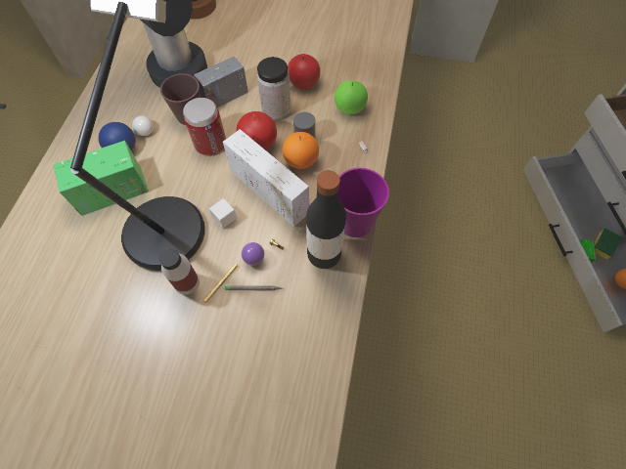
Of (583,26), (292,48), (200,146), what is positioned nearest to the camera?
(200,146)

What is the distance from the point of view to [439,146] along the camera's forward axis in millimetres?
1802

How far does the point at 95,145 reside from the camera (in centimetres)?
89.5

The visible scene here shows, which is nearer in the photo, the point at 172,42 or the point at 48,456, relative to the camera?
the point at 48,456

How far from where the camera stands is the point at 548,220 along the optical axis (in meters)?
1.63

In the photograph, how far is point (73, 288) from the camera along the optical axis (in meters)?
0.76

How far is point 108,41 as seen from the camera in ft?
1.77

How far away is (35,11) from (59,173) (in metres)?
1.32

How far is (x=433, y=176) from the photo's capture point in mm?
1734

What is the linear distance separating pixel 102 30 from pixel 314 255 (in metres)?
1.90

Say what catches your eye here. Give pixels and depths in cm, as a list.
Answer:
- ball (252,253): 74.3 cm
- bottle (179,272): 68.0 cm

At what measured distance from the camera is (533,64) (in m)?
2.01

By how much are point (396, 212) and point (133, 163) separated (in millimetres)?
1080

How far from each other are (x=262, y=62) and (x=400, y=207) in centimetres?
95.8

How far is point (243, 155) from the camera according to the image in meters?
0.77

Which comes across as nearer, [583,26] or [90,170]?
[90,170]

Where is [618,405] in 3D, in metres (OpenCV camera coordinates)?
(0.932, 0.523, 1.350)

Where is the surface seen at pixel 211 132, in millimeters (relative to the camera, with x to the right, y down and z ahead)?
(-188, -190, 825)
